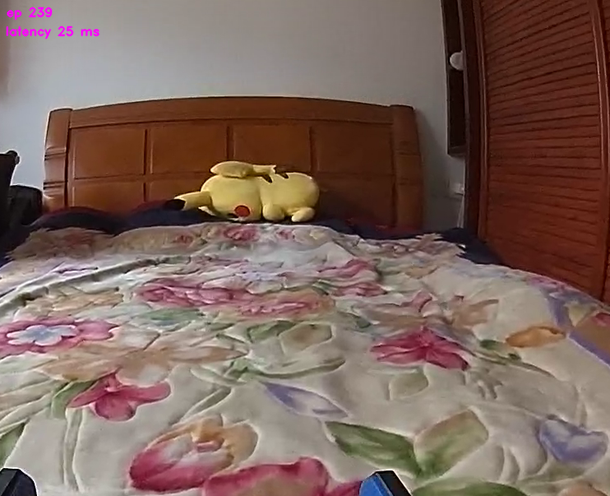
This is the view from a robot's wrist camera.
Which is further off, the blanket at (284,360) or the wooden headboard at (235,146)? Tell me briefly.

The more distant is the wooden headboard.

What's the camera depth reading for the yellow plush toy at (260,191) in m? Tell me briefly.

Its depth is about 1.67m.

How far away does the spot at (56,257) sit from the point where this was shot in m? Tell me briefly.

Approximately 1.29m.

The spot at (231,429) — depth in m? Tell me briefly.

It's about 0.43m away.

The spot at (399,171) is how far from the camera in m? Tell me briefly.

Its depth is about 1.93m.

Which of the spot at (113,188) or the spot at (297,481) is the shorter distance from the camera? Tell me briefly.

The closer one is the spot at (297,481).

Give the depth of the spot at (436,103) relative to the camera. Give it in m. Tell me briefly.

The depth is 2.02m.

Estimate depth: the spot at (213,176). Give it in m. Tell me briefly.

Roughly 1.85m.

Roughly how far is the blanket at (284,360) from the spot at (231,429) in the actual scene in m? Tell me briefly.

They're about 0.18m apart.

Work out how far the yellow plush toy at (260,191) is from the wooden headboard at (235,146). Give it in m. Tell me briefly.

Approximately 0.30m.

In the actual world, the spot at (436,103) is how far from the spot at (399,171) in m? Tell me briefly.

Close to 0.38m.

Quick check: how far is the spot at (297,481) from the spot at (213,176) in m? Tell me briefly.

1.59m or so.

